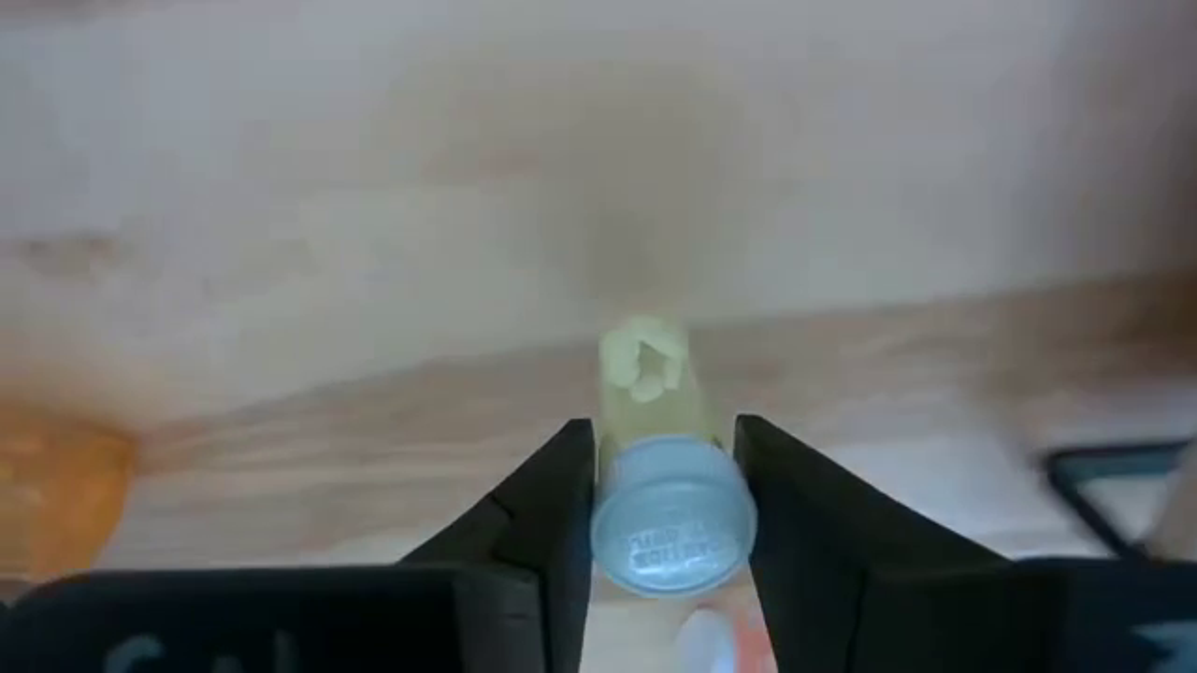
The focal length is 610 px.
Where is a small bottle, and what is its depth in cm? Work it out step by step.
Location: (676, 513)
Edges: (599, 456), (730, 456)
Apparent size = 730 − 599 = 131 px
True size ≈ 2.0 cm
Distance from the camera = focal length × true size ÷ apparent size = 610 × 2.0 ÷ 131 = 9.3 cm
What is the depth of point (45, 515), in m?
0.161
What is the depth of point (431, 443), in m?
0.176
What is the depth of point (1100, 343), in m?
0.160
